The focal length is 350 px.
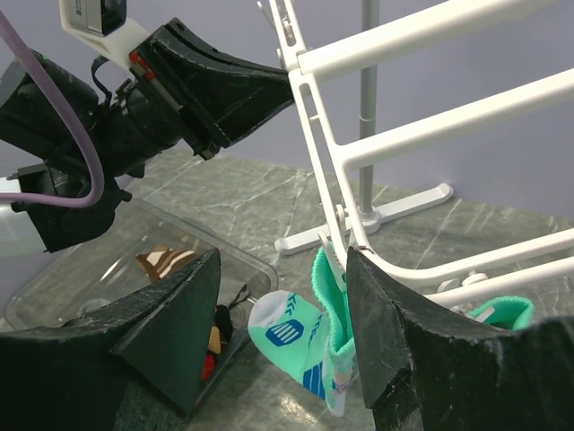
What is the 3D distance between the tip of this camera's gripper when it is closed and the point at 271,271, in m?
0.43

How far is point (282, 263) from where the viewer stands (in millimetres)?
685

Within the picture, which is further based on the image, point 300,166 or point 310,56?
point 300,166

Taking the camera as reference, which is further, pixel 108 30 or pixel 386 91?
pixel 386 91

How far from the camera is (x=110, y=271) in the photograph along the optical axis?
2.422ft

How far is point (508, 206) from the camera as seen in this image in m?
0.69

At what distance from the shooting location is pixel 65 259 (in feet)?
2.57

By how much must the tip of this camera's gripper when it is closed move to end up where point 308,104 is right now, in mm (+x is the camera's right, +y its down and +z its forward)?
(16, -93, 92)

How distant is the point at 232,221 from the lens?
779 millimetres

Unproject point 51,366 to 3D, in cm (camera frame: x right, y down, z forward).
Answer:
(-3.4, 2.2, 4.9)

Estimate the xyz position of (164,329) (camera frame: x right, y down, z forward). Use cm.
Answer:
(-3.2, 2.9, 8.7)

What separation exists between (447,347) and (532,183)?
2.374ft

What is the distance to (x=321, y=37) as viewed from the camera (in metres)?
0.61

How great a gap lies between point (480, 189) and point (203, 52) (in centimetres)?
61.4

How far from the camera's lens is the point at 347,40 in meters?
0.25

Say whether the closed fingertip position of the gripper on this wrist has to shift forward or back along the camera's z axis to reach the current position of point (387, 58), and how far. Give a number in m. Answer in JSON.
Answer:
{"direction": "forward", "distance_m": 0.096}

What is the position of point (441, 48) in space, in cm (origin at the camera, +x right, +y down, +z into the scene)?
(23.1, -25.7, 54.5)

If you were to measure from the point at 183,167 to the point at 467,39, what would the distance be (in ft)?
2.31

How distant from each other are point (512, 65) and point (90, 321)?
0.63 meters

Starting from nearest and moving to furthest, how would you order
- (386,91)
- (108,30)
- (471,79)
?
(108,30), (471,79), (386,91)

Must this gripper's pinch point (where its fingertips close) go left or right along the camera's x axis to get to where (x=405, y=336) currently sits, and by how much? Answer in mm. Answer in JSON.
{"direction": "right", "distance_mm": 27}

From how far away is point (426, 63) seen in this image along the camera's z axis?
570 mm

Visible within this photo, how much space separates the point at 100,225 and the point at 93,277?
48.6cm

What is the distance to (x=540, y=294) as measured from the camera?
1.862ft

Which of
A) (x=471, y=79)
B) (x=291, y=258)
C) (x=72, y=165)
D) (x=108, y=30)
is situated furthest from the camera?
(x=291, y=258)

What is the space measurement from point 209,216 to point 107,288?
25.4 centimetres

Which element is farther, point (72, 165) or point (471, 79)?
point (471, 79)
